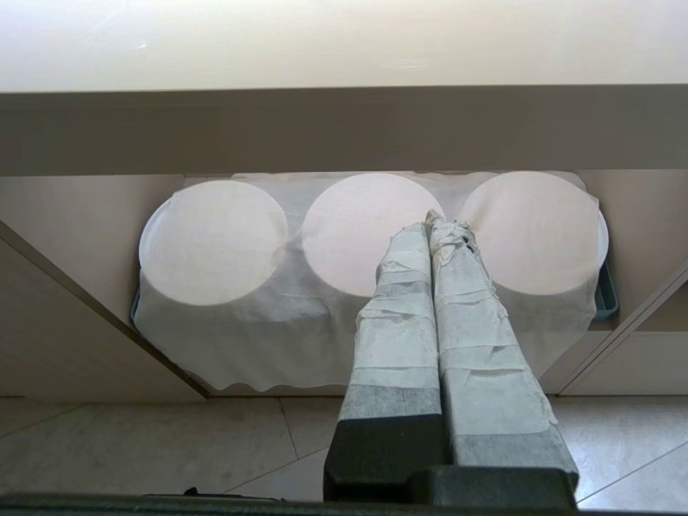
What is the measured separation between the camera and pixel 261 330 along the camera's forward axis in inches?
29.88

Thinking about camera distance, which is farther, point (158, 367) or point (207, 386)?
point (207, 386)

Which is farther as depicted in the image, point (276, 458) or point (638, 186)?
point (276, 458)

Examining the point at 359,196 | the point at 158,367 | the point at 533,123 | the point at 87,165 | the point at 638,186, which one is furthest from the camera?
the point at 158,367

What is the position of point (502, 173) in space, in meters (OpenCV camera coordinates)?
(0.281, -0.151, 0.788)

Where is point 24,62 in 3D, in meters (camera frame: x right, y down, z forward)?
(-0.236, -0.145, 0.366)

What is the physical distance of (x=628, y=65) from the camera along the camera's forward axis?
31.6cm

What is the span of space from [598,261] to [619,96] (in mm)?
427

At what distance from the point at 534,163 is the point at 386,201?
407 mm

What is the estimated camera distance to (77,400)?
3.712 ft

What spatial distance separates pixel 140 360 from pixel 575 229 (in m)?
0.792

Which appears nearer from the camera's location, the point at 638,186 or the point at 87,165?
the point at 87,165

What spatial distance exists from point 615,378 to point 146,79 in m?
0.959

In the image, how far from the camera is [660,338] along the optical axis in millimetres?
722

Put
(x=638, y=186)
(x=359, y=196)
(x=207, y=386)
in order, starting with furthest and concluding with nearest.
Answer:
1. (x=207, y=386)
2. (x=359, y=196)
3. (x=638, y=186)

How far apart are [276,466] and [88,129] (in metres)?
0.878

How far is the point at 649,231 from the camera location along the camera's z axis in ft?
1.942

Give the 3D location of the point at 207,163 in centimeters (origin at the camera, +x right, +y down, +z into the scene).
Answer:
(-12.1, -8.5, 42.9)

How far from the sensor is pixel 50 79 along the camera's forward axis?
0.355 meters

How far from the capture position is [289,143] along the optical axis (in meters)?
0.389

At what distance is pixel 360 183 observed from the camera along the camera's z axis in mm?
816

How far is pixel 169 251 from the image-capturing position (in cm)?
78.5

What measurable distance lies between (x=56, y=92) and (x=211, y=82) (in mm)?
110
